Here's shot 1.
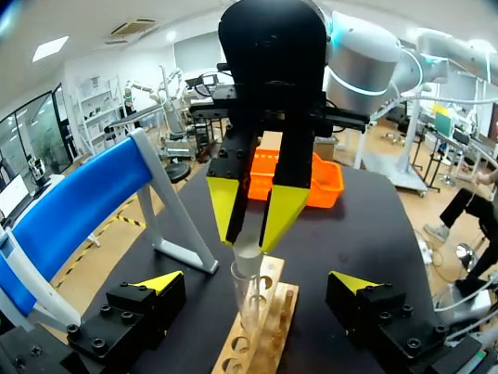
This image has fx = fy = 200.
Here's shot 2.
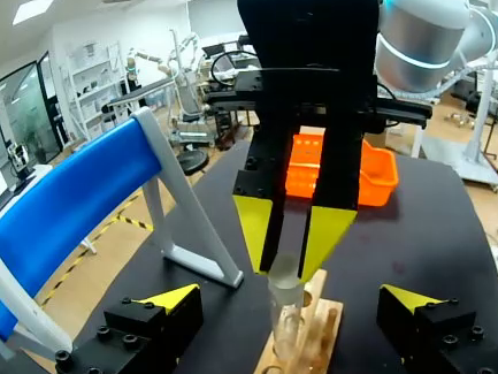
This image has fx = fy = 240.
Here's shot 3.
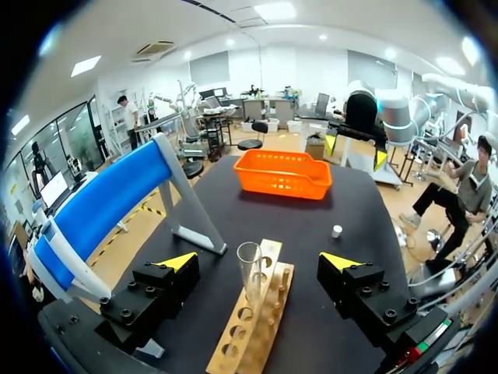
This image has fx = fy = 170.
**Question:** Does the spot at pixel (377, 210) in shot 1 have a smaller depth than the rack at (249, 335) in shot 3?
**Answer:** no

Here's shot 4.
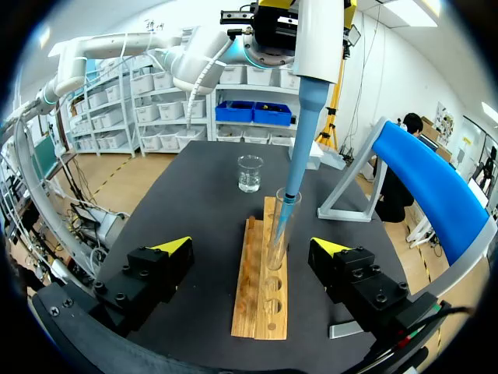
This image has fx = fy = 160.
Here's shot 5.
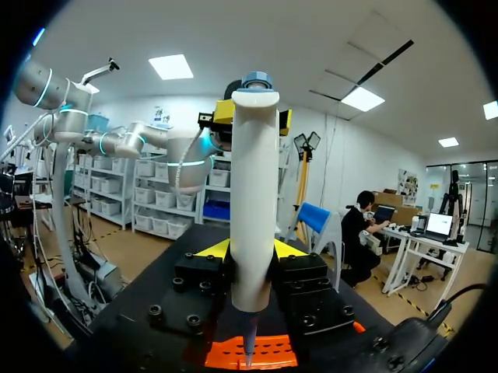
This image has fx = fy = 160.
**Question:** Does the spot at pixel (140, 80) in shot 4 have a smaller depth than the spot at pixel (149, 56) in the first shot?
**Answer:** yes

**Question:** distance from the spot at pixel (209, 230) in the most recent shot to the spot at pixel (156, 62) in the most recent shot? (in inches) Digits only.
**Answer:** 94.7

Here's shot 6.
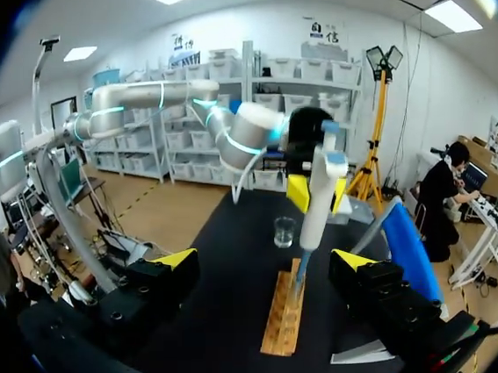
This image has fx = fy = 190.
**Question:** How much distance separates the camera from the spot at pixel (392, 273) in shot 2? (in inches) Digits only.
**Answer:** 12.5

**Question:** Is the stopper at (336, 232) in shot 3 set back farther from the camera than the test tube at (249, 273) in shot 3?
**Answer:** yes

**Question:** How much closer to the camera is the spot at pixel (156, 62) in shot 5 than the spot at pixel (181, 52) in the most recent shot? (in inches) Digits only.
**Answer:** 21.0

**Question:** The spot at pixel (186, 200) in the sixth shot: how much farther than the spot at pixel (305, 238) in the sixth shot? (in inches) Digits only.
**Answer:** 78.7

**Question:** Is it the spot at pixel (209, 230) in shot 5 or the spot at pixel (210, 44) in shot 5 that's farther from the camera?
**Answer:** spot at pixel (210, 44) in shot 5

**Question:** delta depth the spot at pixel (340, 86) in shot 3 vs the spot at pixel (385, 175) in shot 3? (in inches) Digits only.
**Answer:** 75.7

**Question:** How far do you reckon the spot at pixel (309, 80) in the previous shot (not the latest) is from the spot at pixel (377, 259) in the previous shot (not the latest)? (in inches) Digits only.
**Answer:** 100.4

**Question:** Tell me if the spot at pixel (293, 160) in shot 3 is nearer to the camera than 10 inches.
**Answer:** no

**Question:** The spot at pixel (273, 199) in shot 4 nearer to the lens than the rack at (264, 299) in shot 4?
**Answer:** no

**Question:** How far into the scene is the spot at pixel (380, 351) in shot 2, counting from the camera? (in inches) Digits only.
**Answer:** 8.9

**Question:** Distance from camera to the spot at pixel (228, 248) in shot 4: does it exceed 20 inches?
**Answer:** no

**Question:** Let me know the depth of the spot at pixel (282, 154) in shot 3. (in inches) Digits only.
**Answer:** 22.3

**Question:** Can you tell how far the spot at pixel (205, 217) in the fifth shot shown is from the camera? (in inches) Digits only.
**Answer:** 85.4

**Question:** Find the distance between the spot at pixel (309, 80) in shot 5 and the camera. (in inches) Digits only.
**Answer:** 77.3

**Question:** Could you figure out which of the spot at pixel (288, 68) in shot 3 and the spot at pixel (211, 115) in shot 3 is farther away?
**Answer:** spot at pixel (288, 68) in shot 3

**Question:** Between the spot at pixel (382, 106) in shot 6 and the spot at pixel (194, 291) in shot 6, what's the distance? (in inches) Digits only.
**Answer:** 78.9

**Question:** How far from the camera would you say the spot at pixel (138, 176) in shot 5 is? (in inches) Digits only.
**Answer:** 81.9

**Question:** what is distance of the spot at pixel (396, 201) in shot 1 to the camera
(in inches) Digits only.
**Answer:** 18.9

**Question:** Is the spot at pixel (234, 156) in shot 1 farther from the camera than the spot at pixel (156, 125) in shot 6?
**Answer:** no

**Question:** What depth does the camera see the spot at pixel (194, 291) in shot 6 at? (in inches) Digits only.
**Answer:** 17.1

